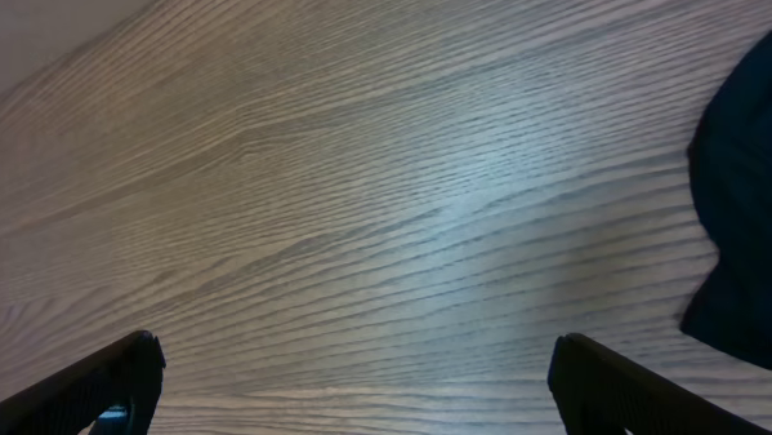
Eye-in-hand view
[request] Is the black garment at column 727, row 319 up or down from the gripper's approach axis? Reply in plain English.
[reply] In the gripper's frame, the vertical direction toward the black garment at column 727, row 319 is down.
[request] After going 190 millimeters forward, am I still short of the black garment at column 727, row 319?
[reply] No
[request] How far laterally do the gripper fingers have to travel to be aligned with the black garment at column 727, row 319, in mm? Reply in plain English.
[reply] The horizontal offset in the image from the tool tip to the black garment at column 727, row 319 is 206 millimeters right.
